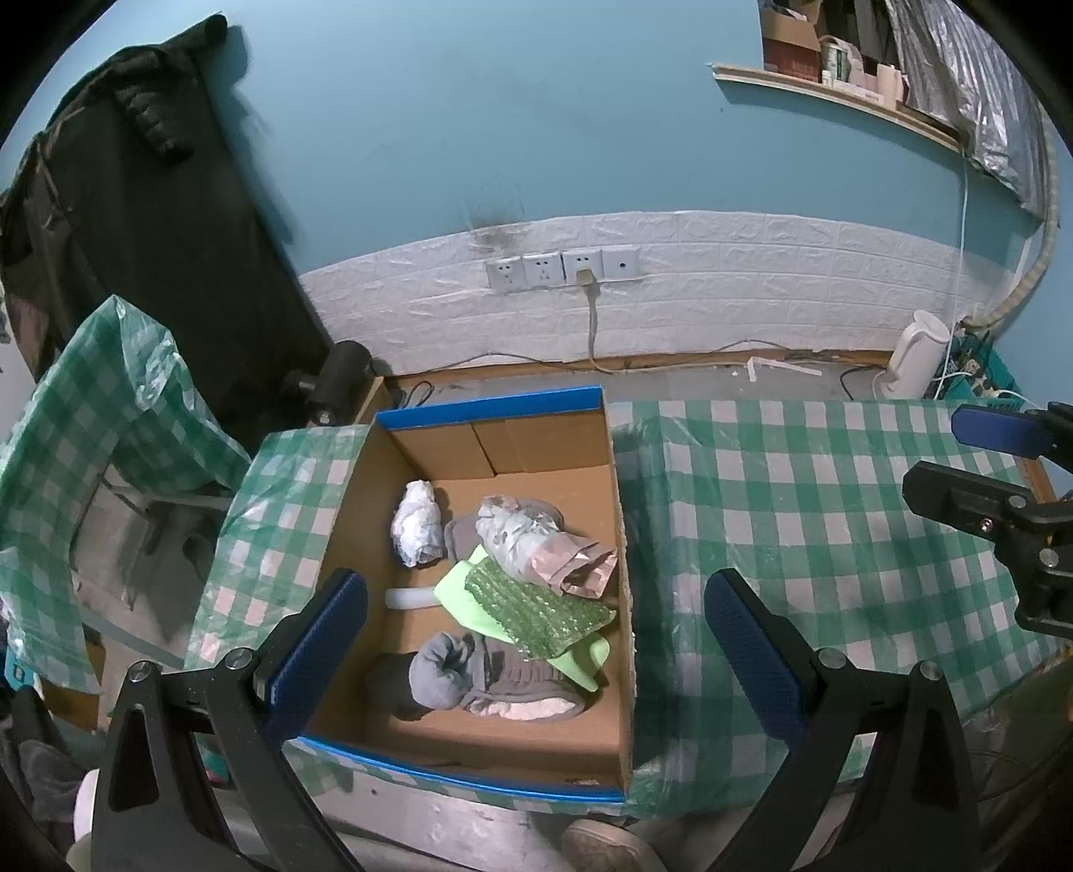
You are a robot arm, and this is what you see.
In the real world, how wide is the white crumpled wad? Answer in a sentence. The white crumpled wad measures 4.9 cm across.
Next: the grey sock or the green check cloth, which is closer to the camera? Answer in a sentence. Comparing how far the grey sock and the green check cloth are from the camera, the nearer is the grey sock.
